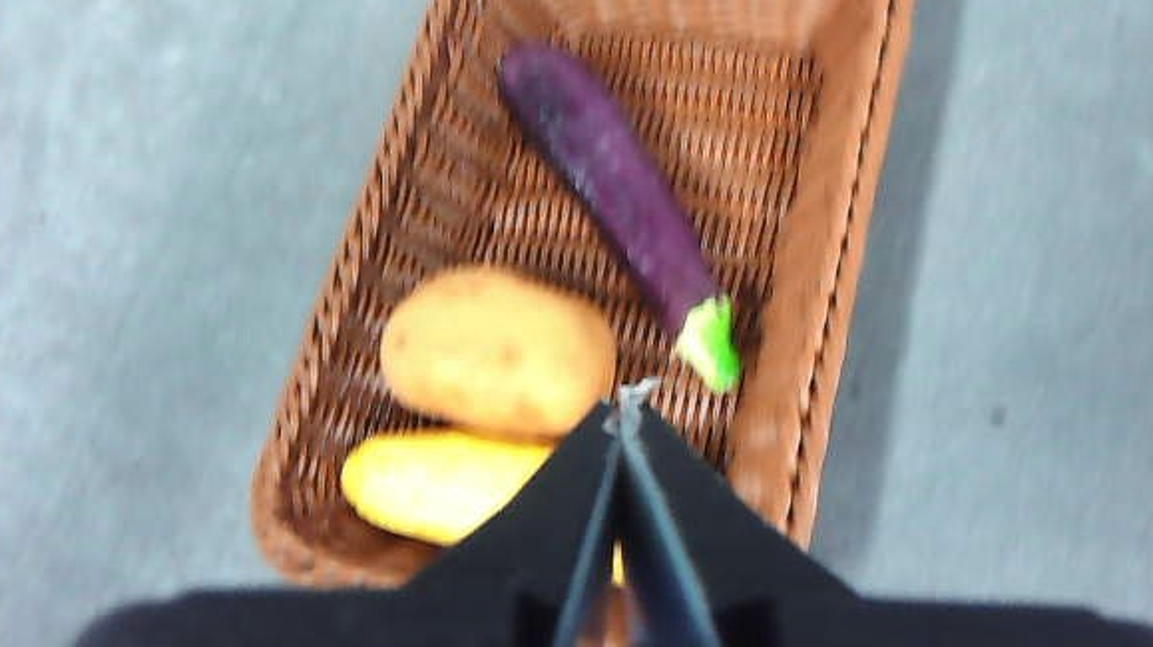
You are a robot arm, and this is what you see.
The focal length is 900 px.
Tell me the width of the purple eggplant at pixel (614, 184) in the real world. Roughly is fine. Use a full sentence. Answer: A gripper closing on the purple eggplant at pixel (614, 184) needs an opening of about 3 centimeters.
What depth would a depth sensor at the camera report for the purple eggplant at pixel (614, 184)? Roughly is fine. Use a full sentence. Answer: The camera sees the purple eggplant at pixel (614, 184) at a depth of 35 centimeters.
Now find how far the purple eggplant at pixel (614, 184) is from the basket at pixel (855, 210). Roughly is fine. Use a full sentence. Answer: The actual distance between the basket at pixel (855, 210) and the purple eggplant at pixel (614, 184) is close to 9 centimeters.
Give the true size of the purple eggplant at pixel (614, 184) along its longest axis. Roughly is fine. Use a full sentence. Answer: In real life, the purple eggplant at pixel (614, 184) is about 16 centimeters long.
What's the straight distance from the brown potato at pixel (498, 351) over to the yellow corn cob at pixel (441, 482)? Roughly is fine. Use a full sentence. Answer: The estimated distance from the yellow corn cob at pixel (441, 482) to the brown potato at pixel (498, 351) is 5 centimeters.
